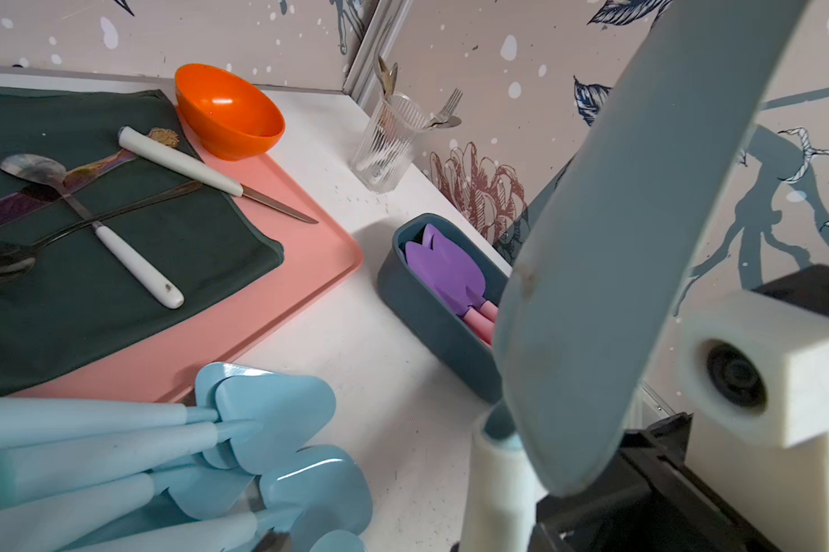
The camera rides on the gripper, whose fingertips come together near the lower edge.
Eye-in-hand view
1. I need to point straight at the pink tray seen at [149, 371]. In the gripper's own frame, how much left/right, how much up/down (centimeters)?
18.9 cm left, 6.2 cm down.
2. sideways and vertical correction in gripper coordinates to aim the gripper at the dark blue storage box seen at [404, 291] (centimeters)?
0.7 cm left, 7.2 cm down.
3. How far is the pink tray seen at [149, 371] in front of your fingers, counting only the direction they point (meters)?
0.170 m.
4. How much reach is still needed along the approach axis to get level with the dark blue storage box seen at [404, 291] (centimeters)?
34.3 cm.
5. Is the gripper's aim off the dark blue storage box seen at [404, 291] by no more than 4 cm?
No.
